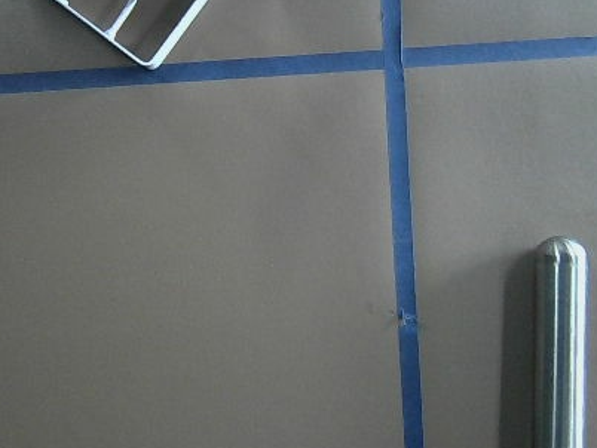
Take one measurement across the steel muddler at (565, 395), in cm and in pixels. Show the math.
True size ≈ 2.4 cm
Endpoints: (535, 395), (586, 395)
Size in the image = 586 - 535 = 51 px
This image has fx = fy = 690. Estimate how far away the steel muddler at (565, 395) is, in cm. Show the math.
Distance from the camera = focal length * true size / size in the image = 690 * 2.4 / 51 = 32.5 cm
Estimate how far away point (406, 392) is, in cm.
35.3
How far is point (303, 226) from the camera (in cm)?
35.2
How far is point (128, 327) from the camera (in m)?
0.354
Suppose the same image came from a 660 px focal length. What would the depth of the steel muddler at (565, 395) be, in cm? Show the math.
Distance from the camera = focal length * true size / size in the image = 660 * 2.4 / 51 = 31.1 cm
